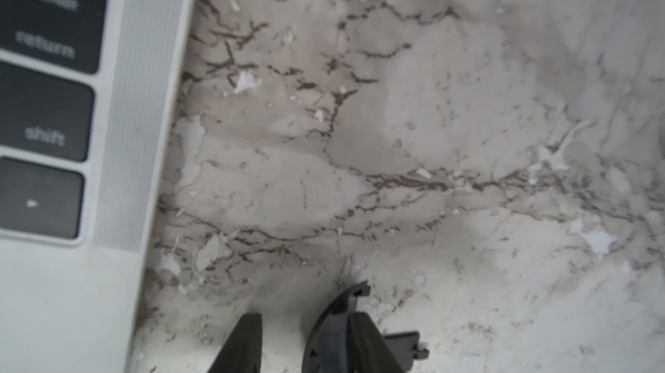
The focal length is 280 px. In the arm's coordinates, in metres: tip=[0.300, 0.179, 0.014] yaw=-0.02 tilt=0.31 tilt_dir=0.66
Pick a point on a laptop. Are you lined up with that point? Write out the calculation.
Laptop: pixel (41, 14)
Going straight down, the gripper lands at: (308, 325)
Gap right in the image ≈ -0.058 m
Gap up in the image ≈ 0.087 m
Image right, in the arm's axes = (cos(yaw), sin(yaw)) = (cos(-0.02), sin(-0.02)) = (1.000, -0.020)
Image up, in the arm's axes = (-sin(yaw), cos(yaw)) = (0.020, 1.000)
Move = gap right · image right + gap up · image up = -0.058 · (1.000, -0.020) + 0.087 · (0.020, 1.000) = (-0.056, 0.088) m
Goal = tip + move = (0.300, 0.179) + (-0.056, 0.088) = (0.244, 0.267) m
Distance to move = √((-0.056)² + 0.088²) = 0.104 m
Lined up (within 0.02 m)? 0.104 ≥ 0.02, so no
